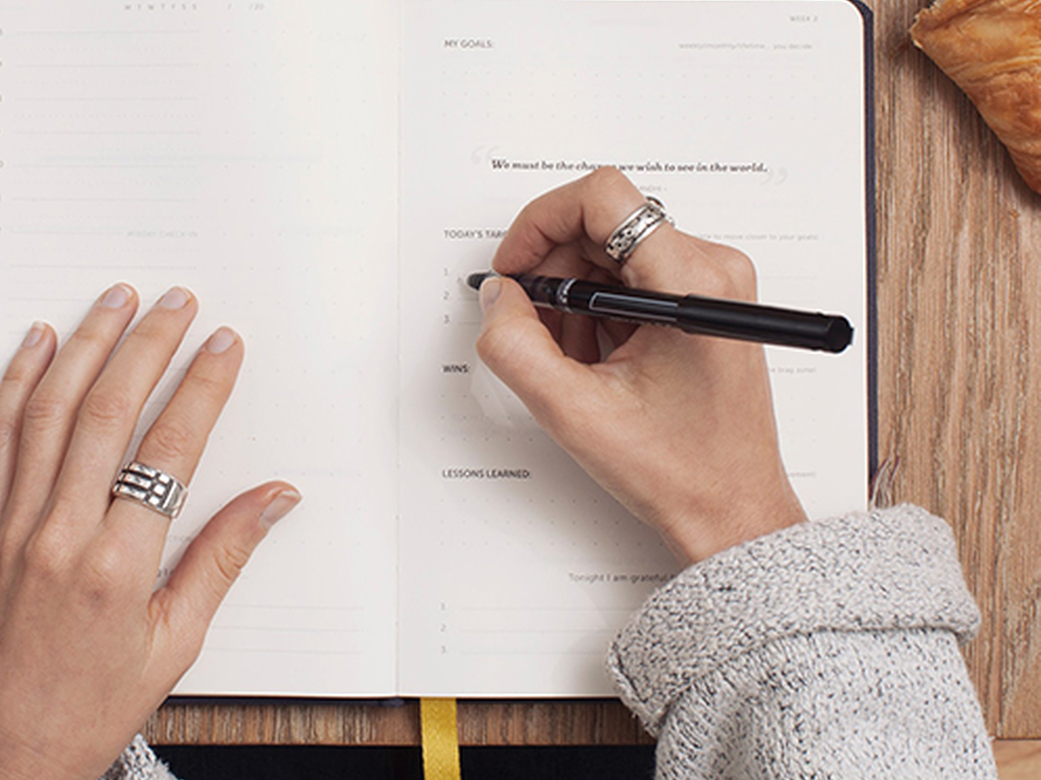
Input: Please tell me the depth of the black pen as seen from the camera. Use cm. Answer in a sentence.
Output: The range from the camera to the black pen is 35.4 cm.
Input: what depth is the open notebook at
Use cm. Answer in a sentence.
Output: Looking through the camera, the open notebook is about 42.1 cm away.
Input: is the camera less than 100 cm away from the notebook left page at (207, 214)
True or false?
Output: true
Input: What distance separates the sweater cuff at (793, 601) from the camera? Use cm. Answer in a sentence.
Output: The camera sees the sweater cuff at (793, 601) at a depth of 37.3 cm.
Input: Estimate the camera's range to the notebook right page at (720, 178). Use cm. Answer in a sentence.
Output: Looking through the camera, the notebook right page at (720, 178) is about 42.5 cm away.
